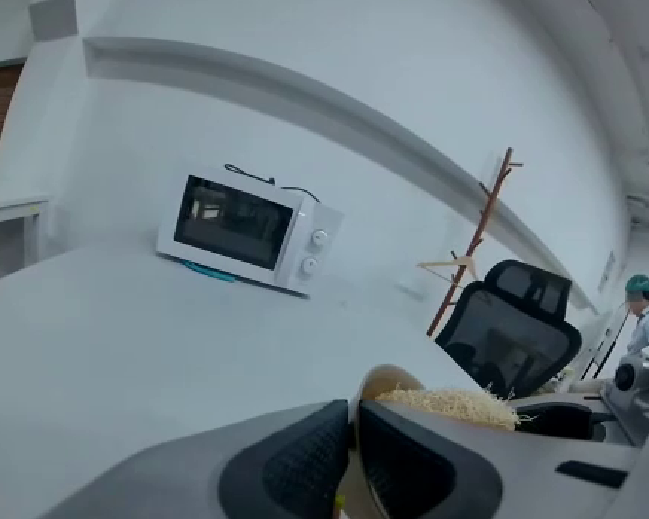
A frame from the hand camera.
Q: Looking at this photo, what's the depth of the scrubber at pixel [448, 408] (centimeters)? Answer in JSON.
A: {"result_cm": 9.6}
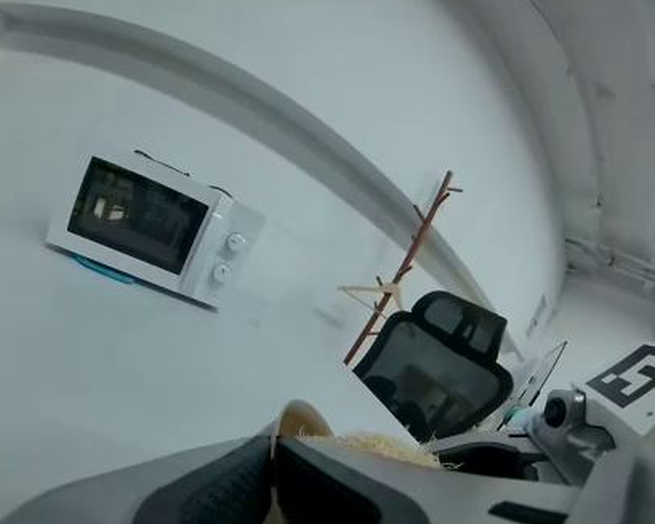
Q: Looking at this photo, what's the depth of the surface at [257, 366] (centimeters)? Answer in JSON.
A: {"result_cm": 38.0}
